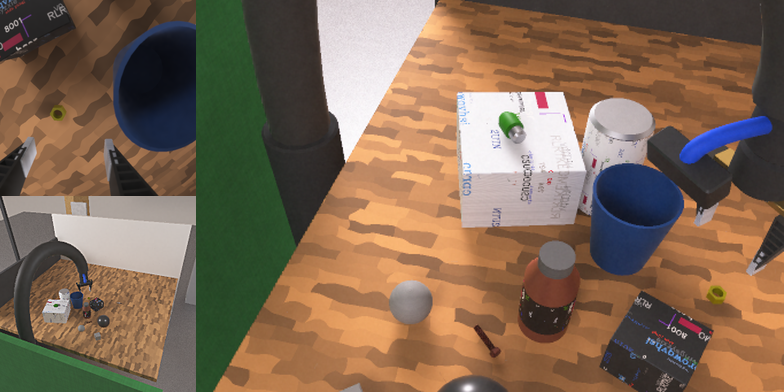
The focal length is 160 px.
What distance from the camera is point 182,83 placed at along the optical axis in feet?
0.45

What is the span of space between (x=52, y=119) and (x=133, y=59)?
0.383 feet

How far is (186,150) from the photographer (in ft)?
0.72

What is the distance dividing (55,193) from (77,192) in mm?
38

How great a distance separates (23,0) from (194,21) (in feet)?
0.61

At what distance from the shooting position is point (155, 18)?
15.5 centimetres

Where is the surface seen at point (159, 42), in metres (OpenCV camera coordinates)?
(0.056, -0.049, 0.132)

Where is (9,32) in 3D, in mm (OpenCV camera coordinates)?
(-69, -52, 107)

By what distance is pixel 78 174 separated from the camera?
21.9 centimetres

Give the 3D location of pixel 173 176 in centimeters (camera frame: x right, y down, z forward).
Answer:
(13.2, 13.6, 23.6)

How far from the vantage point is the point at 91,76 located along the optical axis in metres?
0.17

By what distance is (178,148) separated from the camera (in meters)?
0.10

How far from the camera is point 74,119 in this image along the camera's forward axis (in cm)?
18.9

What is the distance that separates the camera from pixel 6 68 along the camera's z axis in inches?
6.44

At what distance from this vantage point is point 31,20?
0.345ft
